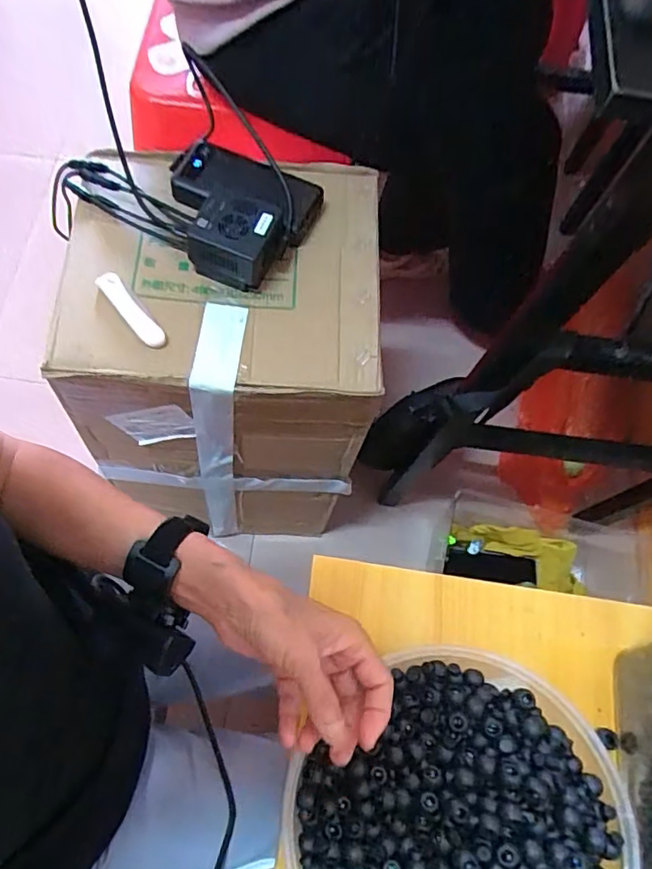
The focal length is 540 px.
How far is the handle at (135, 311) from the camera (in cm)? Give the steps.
Edges: (101, 275), (162, 348)
Real size ≈ 9.5 cm
Apparent size = √((162 − 101)² + (348 − 275)²) = 95 px
Depth = focal length × real size / apparent size = 540 × 9.5 / 95 = 54.0 cm
